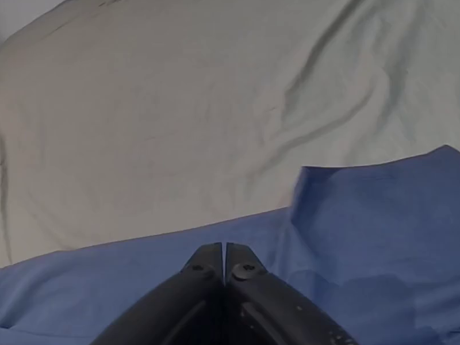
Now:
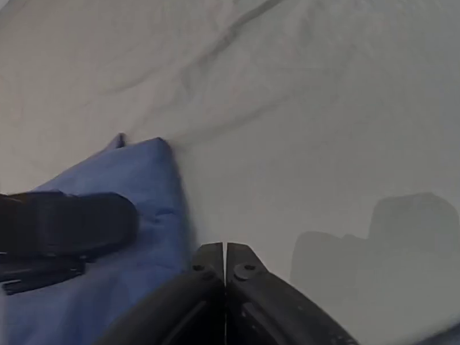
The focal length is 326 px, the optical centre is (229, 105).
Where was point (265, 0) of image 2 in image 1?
[312, 126]
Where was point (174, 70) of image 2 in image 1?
[218, 173]
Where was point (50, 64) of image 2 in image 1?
[80, 116]
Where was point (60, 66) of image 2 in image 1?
[90, 123]
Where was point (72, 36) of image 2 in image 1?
[106, 94]
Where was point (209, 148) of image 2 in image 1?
hidden
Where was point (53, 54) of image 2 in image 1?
[83, 105]
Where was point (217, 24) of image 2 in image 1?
[264, 138]
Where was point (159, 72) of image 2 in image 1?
[202, 170]
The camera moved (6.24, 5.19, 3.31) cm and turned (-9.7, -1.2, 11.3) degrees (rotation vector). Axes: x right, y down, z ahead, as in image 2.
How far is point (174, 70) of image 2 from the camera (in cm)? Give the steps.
Same point in image 1: (218, 173)
Lens distortion: small
With the camera's turn undone = (218, 173) rotated by (9.7, 1.2, -11.3) degrees = (233, 117)
Disparity in x = 233 - 174 = 59 px
Pixels from centre = 233 - 229 = 4 px
Depth = (focal length · move right - pixels from centre · move ahead) / disparity = (326 · 6.24 - 4 · 3.31) / 59 = (2034.24 - 13.24) / 59 = 2021 / 59 = 34.3 cm
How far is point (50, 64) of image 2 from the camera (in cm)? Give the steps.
Same point in image 1: (80, 116)
Lens distortion: too large to triangulate
Depth by eye ≈ 54.1 cm
